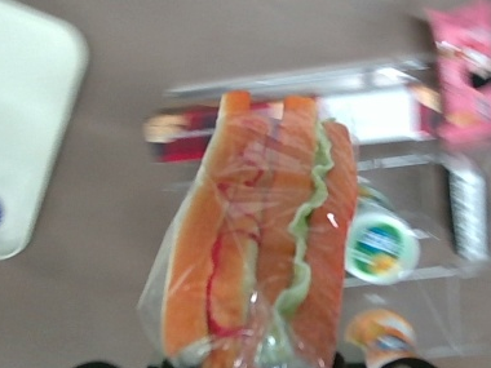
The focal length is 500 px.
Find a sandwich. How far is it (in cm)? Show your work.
Pixel: (262, 236)
Endpoints: (155, 260), (343, 287)
Size in the image = √((343 − 155)² + (287 − 260)²) = 190 px
Physical size ≈ 4.7 cm
Distance from the camera = focal length × physical size / size in the image = 500 × 4.7 / 190 = 12.4 cm
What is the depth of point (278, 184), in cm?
14.0
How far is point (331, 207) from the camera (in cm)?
13.8
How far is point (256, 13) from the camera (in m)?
0.504
